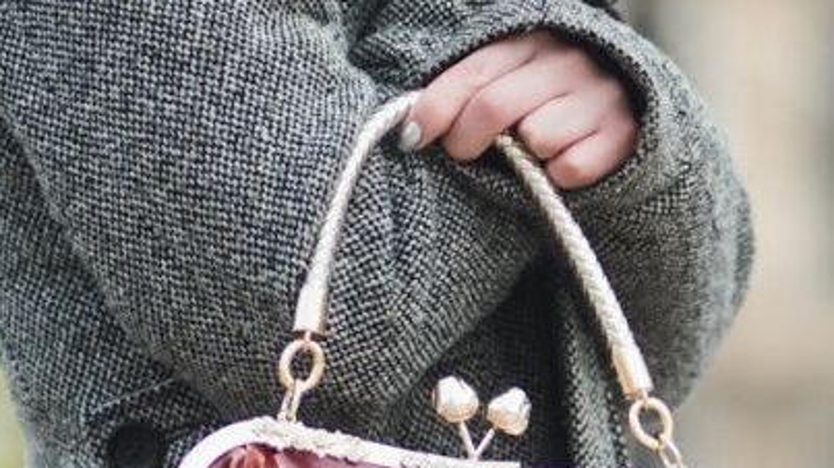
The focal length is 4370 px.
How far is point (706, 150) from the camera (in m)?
1.722
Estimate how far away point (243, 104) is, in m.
1.621
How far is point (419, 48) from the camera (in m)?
1.686
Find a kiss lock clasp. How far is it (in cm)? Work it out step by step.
Pixel: (468, 406)
Edges: (433, 400), (528, 421)
Apparent size = sqrt((528 - 433)**2 + (421 - 400)**2) = 97 px
True size ~ 3.6 cm
Depth = focal length * true size / apparent size = 4370 * 3.6 / 97 = 162.2 cm
